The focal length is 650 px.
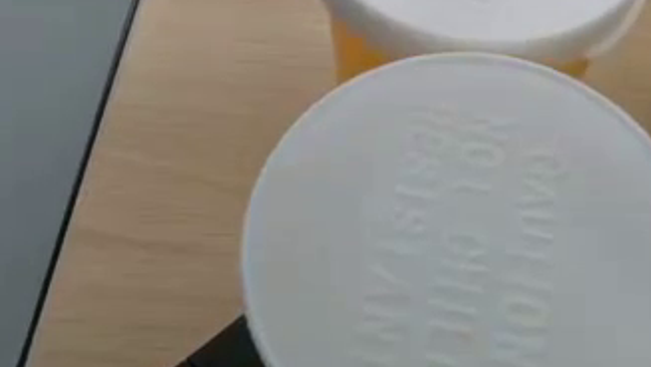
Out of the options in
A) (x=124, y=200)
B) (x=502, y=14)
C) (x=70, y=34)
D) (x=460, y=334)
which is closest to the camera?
(x=460, y=334)

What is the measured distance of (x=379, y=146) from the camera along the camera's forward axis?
0.07 metres

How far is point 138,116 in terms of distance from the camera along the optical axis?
0.16 meters

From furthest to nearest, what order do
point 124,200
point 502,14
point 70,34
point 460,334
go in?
point 70,34 > point 124,200 > point 502,14 > point 460,334

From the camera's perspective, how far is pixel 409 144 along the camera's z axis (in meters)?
0.07

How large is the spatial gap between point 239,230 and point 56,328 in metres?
0.04

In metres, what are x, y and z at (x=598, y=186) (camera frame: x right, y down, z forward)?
(0.027, 0.000, 0.062)

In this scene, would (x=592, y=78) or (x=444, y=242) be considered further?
(x=592, y=78)

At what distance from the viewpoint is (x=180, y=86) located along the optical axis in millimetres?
163

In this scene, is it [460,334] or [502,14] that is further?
[502,14]

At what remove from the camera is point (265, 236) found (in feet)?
0.21

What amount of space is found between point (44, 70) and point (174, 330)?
130mm

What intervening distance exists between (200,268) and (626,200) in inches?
3.81

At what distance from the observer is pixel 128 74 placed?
0.17 meters

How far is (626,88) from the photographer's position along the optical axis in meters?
0.15

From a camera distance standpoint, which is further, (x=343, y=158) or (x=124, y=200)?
(x=124, y=200)

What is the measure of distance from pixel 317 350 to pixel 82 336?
3.55 inches

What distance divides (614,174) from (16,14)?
0.23 metres

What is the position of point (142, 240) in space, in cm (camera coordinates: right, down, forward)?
(-3.9, 1.2, 14.3)

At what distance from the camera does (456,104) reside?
6.8 cm

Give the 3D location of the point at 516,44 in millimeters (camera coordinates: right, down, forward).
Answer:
(23, -17, 77)

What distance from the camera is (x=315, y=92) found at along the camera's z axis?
158mm
